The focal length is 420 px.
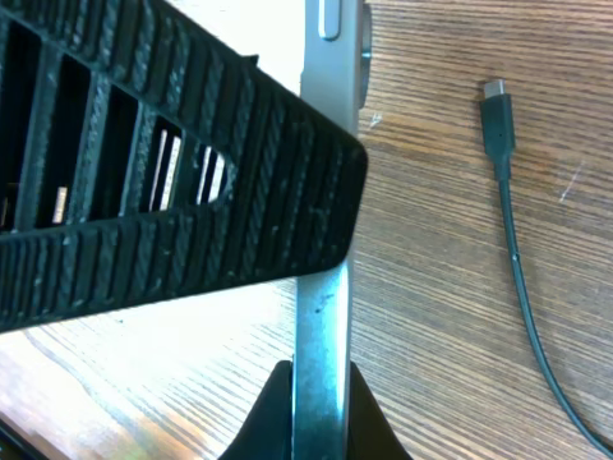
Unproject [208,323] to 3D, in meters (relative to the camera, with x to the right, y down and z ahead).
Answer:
(-0.063, 0.061, 0.270)

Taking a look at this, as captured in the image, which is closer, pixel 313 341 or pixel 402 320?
pixel 313 341

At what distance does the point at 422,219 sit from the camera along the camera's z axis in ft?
0.640

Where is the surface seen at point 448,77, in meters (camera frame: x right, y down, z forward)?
(0.063, -0.068, 0.181)

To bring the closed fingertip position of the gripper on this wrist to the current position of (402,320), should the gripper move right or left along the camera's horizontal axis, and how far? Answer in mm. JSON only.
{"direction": "right", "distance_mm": 46}

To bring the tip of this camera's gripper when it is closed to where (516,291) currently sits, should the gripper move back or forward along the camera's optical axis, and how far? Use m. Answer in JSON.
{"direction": "forward", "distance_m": 0.085}

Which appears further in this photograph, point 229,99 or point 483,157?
point 483,157

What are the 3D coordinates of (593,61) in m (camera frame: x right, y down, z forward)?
(0.111, -0.065, 0.156)

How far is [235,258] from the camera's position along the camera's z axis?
47 mm

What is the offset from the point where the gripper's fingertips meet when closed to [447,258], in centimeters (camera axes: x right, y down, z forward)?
(6.4, -2.1, 9.7)

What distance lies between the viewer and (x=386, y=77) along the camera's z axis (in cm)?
19.4

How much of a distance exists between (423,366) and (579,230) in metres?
0.095

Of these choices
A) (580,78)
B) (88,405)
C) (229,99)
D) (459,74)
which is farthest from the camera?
(88,405)

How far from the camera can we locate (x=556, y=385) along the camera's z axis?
0.175 meters

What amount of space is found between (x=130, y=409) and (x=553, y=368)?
0.295 m

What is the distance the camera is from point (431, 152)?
189mm

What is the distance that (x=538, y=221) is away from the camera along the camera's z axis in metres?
0.172

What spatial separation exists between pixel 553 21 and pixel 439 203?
85 millimetres

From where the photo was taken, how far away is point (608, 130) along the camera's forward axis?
0.156 meters

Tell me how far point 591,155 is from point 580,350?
8.2 centimetres

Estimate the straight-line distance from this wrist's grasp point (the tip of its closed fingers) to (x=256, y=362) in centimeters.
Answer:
17.1

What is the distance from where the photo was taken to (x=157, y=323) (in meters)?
0.293

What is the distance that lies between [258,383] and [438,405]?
11.0 cm

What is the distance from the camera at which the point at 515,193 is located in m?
0.175

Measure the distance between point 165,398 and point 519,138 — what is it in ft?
0.922

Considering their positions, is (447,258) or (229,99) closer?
(229,99)

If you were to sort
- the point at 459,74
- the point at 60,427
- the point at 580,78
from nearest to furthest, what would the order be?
the point at 580,78 < the point at 459,74 < the point at 60,427
